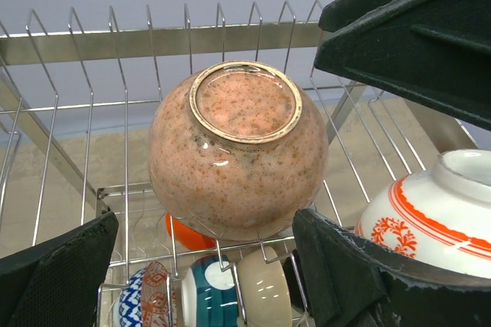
<question>Given the gripper's current pointing direction, how far ahead of the fingertips is the speckled bowl at (239, 143)?</question>
<answer>About 31 mm.</answer>
<question>Given the gripper's current pointing direction, how far ahead of the fingertips is the dish rack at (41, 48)?</question>
<answer>About 160 mm.</answer>
<question>how much to nudge the hand left or right for the dish rack</question>
<answer>149 mm left.</answer>
<question>left or right for the speckled bowl at (239, 143)</question>
<answer>Right.</answer>
